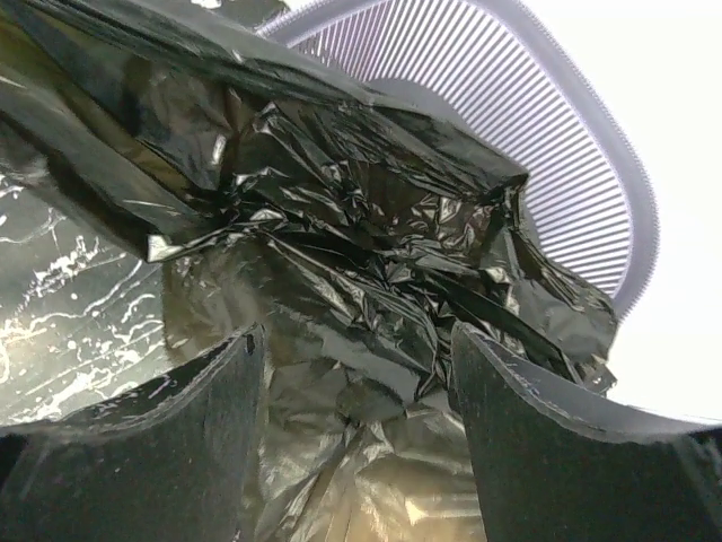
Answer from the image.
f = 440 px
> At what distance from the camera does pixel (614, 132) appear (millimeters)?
About 284 mm.
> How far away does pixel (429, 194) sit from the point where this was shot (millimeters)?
203 mm, roughly.
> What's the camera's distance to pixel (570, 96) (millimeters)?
Around 290 mm.
